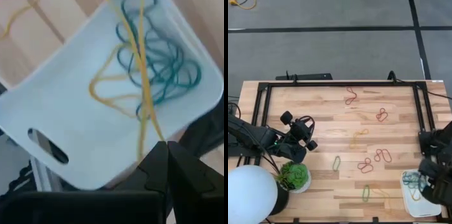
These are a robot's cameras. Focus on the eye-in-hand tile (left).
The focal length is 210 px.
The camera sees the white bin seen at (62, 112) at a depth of thirty centimetres.
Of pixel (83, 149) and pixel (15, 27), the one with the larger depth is pixel (83, 149).
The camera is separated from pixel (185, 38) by twenty-four centimetres.
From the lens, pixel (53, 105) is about thirty centimetres away.
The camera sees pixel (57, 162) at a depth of twenty-five centimetres.
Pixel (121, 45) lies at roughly twenty-six centimetres from the camera.
